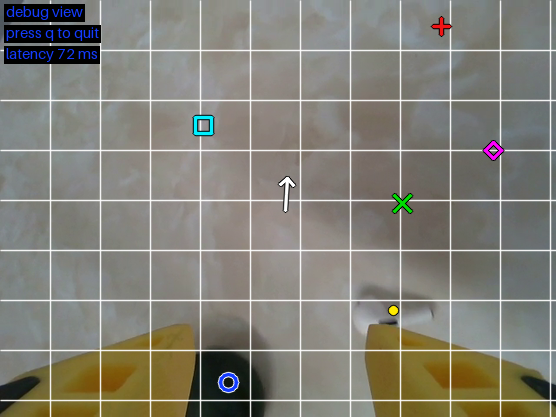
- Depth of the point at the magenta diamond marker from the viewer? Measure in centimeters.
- 15 centimeters
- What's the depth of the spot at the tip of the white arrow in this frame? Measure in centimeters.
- 18 centimeters
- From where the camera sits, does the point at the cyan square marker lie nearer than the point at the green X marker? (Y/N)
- N
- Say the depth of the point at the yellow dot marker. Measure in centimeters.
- 15 centimeters
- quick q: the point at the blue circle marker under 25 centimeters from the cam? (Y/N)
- Y
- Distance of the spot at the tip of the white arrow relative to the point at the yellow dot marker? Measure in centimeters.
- 8 centimeters
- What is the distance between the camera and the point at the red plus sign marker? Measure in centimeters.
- 17 centimeters
